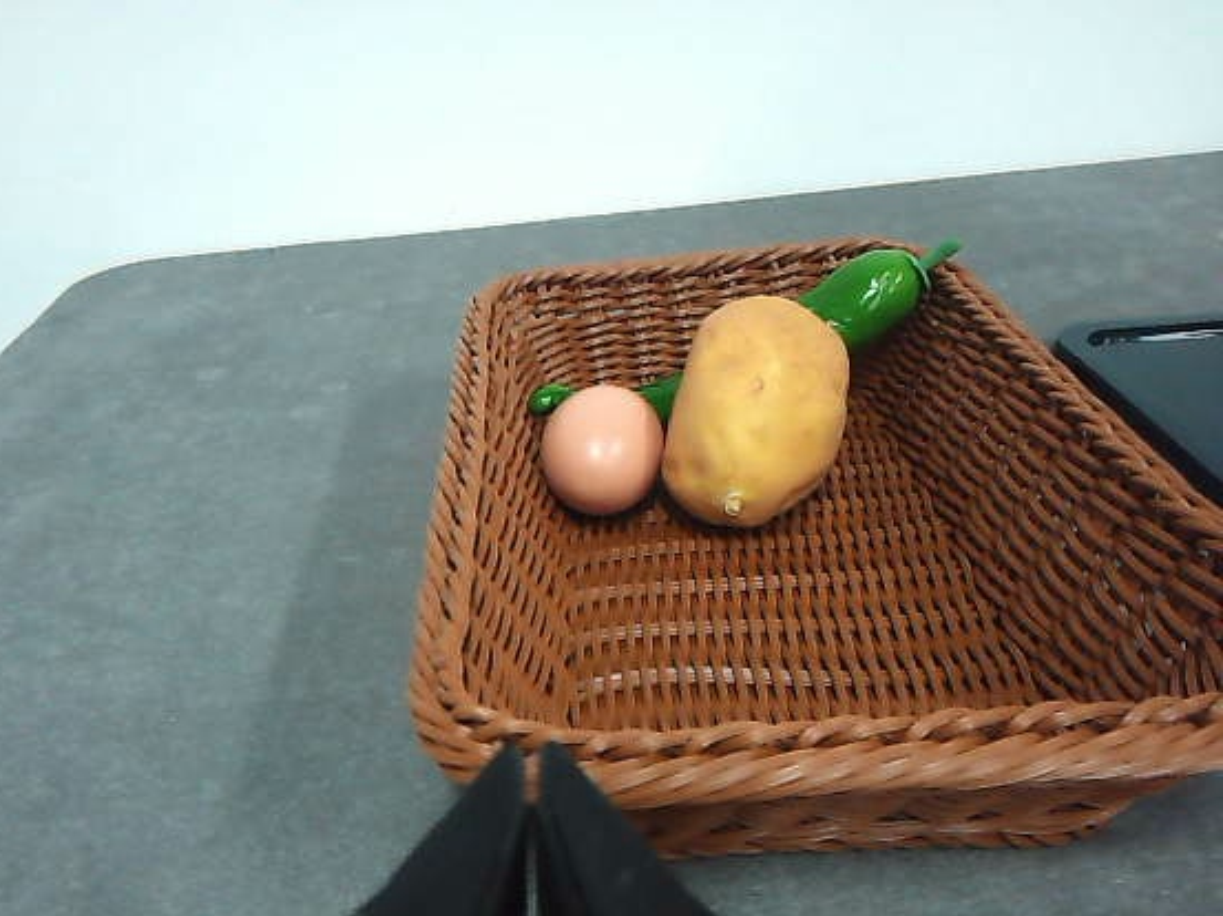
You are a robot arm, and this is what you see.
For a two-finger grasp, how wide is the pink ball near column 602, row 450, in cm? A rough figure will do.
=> 4
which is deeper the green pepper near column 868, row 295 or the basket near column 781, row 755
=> green pepper
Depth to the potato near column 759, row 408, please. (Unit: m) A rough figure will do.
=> 0.31
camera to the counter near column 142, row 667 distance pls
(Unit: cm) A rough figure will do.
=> 33
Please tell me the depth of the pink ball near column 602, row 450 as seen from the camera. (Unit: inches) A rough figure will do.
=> 13
